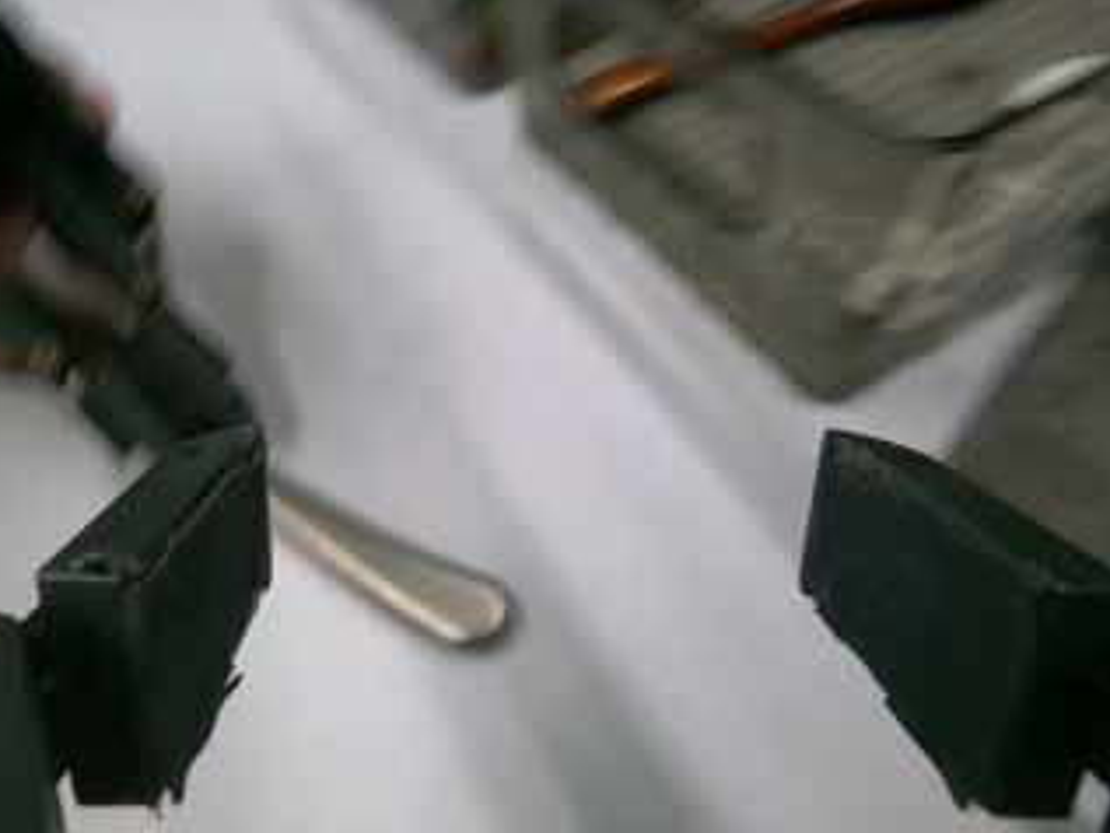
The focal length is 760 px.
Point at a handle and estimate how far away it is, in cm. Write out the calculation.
Position in the image: (404, 579)
Endpoints: (367, 592), (396, 536)
Apparent span = √((396 − 367)² + (592 − 536)²) = 63 px
Physical span ≈ 1.5 cm
Distance = focal length × physical span ÷ apparent span = 760 × 1.5 ÷ 63 = 18.1 cm
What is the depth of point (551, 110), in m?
0.239
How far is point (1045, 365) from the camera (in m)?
0.123
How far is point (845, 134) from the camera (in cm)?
13.7
